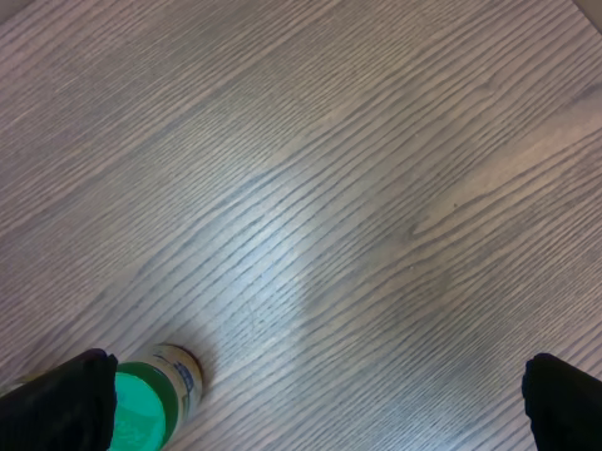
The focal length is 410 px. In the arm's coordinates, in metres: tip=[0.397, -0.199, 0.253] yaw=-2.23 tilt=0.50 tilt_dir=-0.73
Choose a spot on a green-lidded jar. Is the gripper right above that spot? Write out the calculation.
Green-lidded jar: at (159, 377)
Spot straight below the gripper: (319, 285)
Offset right in the image ≈ -0.110 m
Offset up in the image ≈ -0.057 m
Image right, in the arm's axes = (cos(yaw), sin(yaw)) = (cos(-2.23), sin(-2.23)) = (-0.612, -0.790)
Image up, in the arm's axes = (-sin(yaw), cos(yaw)) = (0.790, -0.612)
Move = offset right × image right + offset up × image up = -0.110 × (-0.612, -0.790) + (-0.057) × (0.790, -0.612) = (0.022, 0.122) m
Goal = tip + move = (0.397, -0.199) + (0.022, 0.122) = (0.419, -0.077) m
Length of the move = √(0.022² + 0.122²) = 0.124 m
Lined up (within 0.02 m)? 0.124 ≥ 0.02, so no
